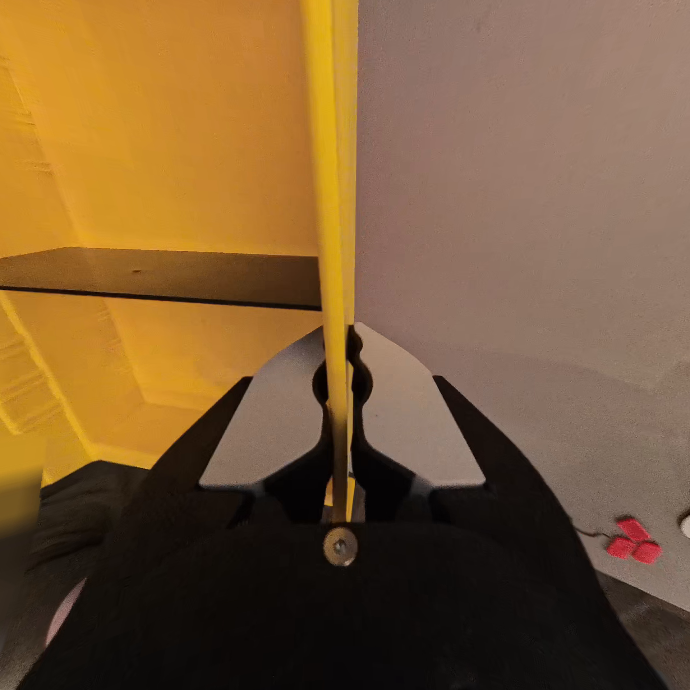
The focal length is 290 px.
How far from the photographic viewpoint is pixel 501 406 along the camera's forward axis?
0.353 meters

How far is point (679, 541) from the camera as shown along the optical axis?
0.387m

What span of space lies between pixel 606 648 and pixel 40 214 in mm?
268

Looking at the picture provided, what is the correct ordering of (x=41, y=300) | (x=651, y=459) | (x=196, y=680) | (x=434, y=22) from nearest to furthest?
(x=196, y=680), (x=41, y=300), (x=434, y=22), (x=651, y=459)

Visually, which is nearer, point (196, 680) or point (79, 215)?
point (196, 680)

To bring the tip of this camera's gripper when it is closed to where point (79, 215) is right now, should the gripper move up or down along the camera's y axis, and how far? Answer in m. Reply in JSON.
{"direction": "up", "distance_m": 0.070}

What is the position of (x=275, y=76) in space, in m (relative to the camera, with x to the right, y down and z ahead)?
(-0.031, -0.119, 0.128)

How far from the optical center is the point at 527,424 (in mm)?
352

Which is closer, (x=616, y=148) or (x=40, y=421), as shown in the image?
(x=40, y=421)

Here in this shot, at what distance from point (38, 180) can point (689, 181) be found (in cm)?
45.2

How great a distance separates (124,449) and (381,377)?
210 millimetres

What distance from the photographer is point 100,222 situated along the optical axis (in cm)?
17.3

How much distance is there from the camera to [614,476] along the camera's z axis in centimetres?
37.5

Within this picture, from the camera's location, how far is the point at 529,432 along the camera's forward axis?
35.6cm

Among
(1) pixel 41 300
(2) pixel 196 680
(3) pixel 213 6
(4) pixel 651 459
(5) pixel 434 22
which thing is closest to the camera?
(2) pixel 196 680

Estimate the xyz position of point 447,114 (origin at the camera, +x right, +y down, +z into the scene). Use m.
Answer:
(0.090, -0.203, 0.254)

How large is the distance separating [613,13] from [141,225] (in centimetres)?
35.7

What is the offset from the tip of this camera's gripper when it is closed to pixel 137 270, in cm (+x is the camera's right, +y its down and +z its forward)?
(-10.4, -3.1, 0.1)

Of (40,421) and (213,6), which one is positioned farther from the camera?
(40,421)

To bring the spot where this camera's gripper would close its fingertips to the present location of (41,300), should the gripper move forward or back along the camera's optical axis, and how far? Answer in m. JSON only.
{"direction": "forward", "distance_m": 0.022}

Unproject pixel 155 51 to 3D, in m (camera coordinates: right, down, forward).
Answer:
(-0.085, -0.132, 0.130)

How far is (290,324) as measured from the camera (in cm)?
18.1

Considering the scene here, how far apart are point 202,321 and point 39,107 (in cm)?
13.1

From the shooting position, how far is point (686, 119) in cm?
21.9

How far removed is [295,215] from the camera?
15.3 centimetres

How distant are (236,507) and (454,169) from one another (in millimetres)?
313

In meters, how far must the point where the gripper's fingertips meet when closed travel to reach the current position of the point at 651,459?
0.453
